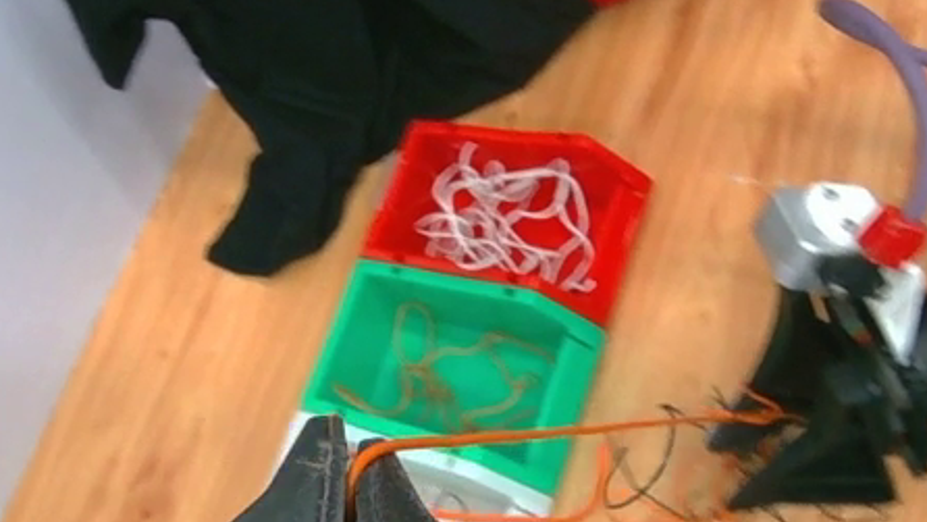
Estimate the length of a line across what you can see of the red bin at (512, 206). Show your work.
True size ≈ 18.1 cm
Edges: (396, 173), (631, 242)
Size in the image = √((631 - 396)² + (242 - 173)²) = 245 px
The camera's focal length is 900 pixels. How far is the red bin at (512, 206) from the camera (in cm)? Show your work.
Depth = focal length × true size / size in the image = 900 × 18.1 / 245 = 66.5 cm
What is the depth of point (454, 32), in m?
0.739
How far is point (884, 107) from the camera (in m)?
0.624
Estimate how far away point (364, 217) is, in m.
0.776
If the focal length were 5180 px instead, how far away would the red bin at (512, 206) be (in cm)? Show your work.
Depth = focal length × true size / size in the image = 5180 × 18.1 / 245 = 382.7 cm
